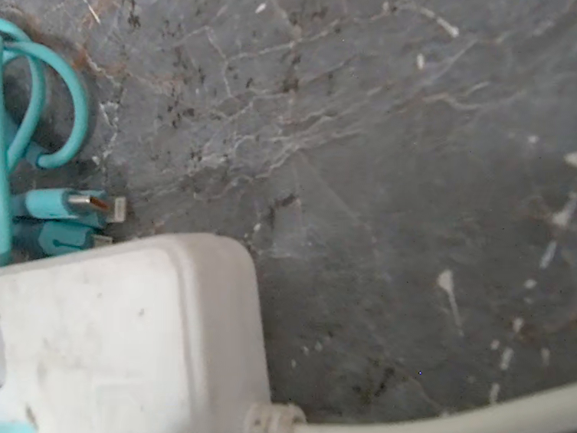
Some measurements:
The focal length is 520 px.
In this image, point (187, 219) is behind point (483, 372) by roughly 3cm.
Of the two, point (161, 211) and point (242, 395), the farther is point (161, 211).
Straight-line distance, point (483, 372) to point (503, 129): 4cm.
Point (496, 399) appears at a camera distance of 10cm.
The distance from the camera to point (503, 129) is 10cm.
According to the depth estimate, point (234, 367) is 10cm from the camera.
